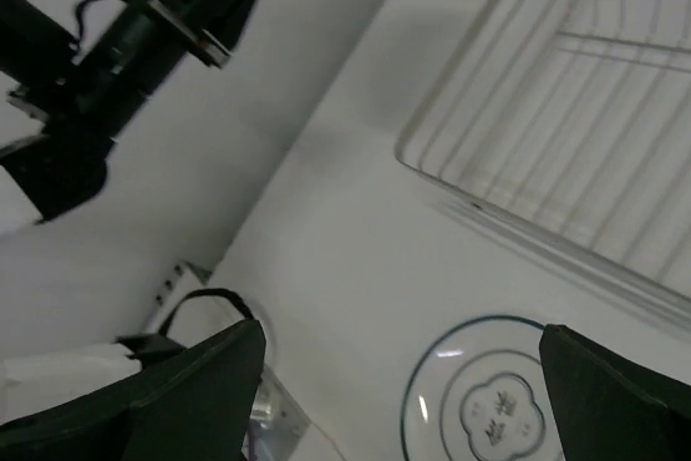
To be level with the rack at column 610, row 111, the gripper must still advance 33 cm.
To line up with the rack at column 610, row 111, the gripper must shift right.
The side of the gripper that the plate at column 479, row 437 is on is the right.
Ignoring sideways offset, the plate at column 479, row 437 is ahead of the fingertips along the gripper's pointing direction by 8 cm.
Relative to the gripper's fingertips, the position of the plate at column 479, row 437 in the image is lower.
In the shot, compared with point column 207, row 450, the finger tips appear higher.
